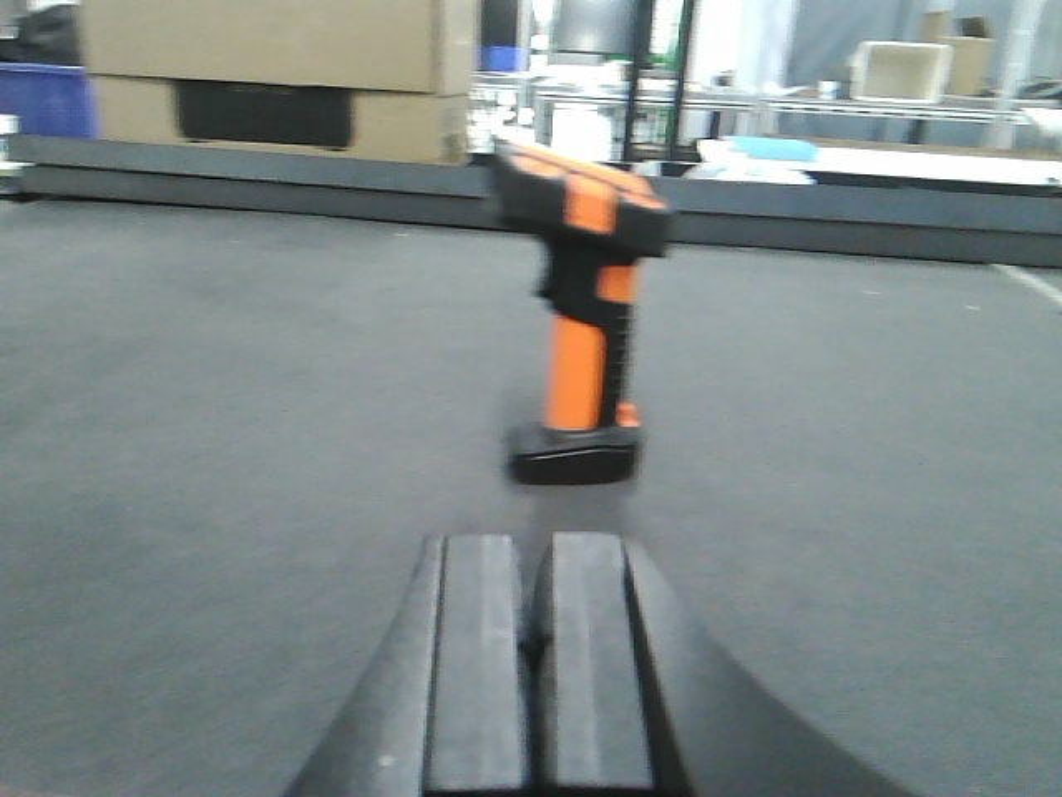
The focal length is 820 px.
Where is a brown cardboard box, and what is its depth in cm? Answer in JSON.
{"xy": [385, 45], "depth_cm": 104.8}
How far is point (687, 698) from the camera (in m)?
0.08
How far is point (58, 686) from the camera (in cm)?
31.5
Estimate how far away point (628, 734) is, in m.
0.08
